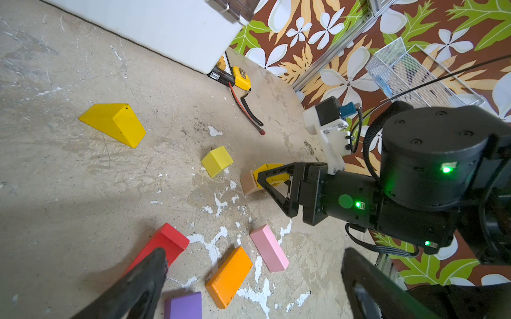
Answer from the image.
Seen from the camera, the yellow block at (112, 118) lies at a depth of 7.3 in.
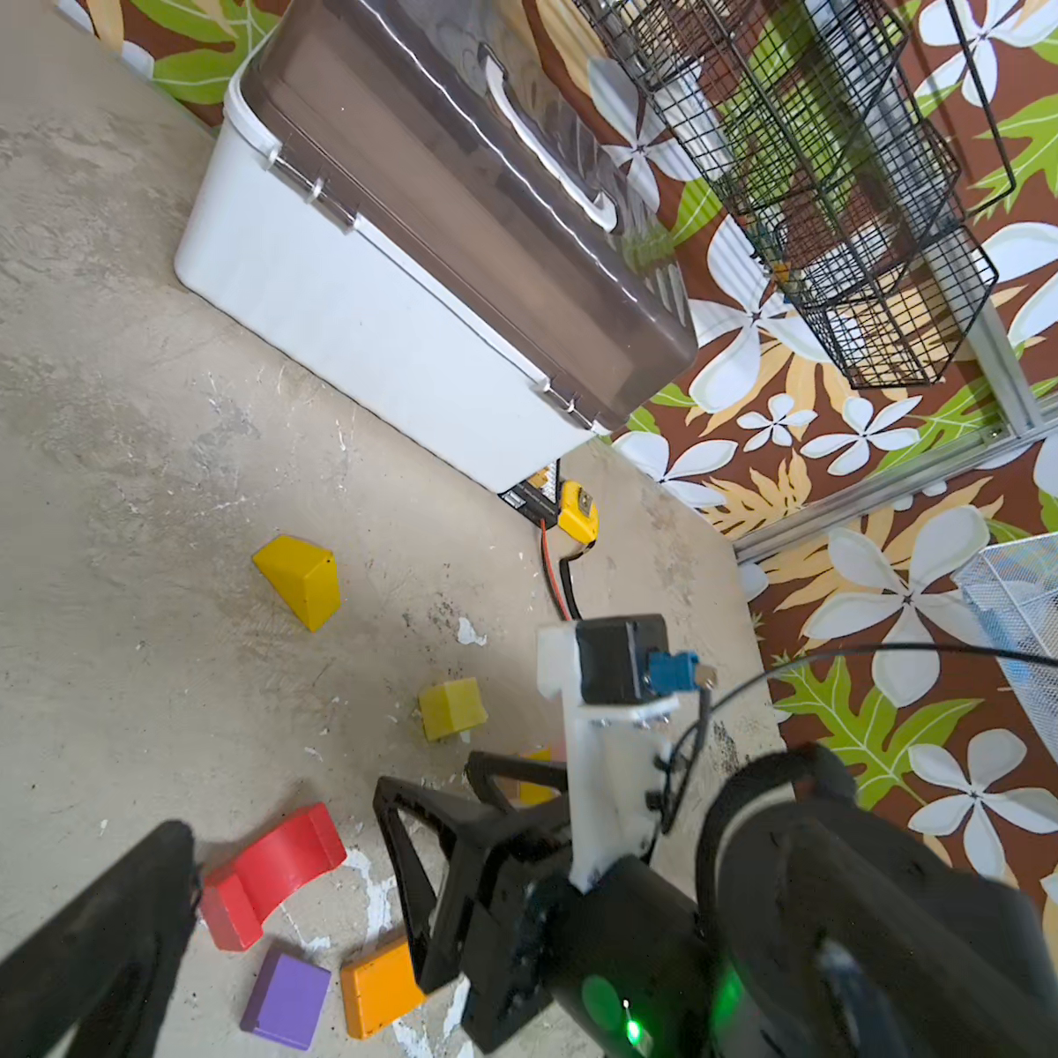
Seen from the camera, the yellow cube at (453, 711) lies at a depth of 15.3 in.
